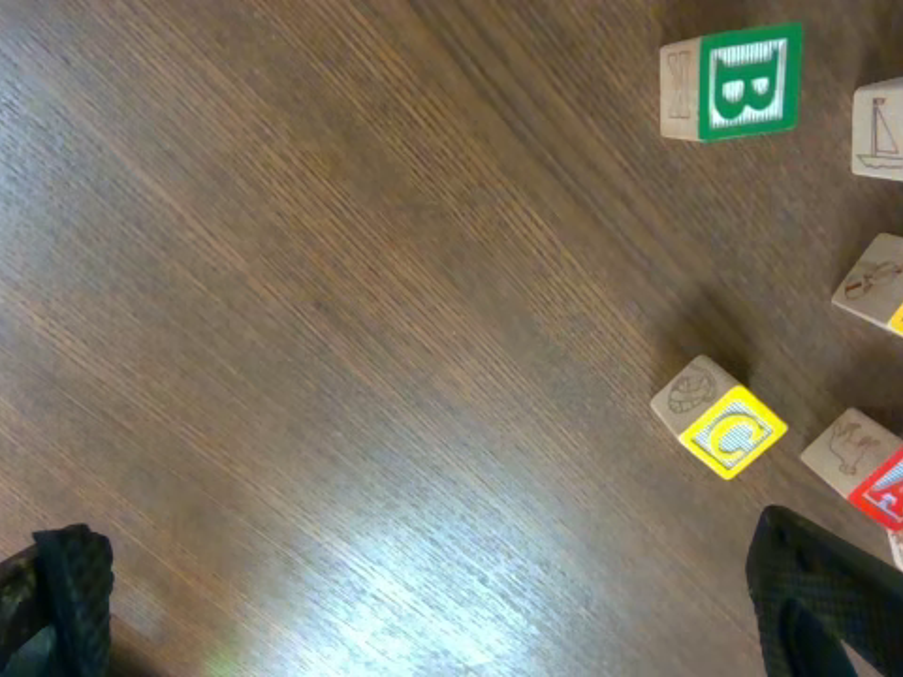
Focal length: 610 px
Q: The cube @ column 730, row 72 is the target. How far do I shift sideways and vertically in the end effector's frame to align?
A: right by 0.096 m; up by 0.064 m
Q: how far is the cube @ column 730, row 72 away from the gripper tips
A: 0.171 m
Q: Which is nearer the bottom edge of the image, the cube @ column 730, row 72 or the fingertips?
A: the fingertips
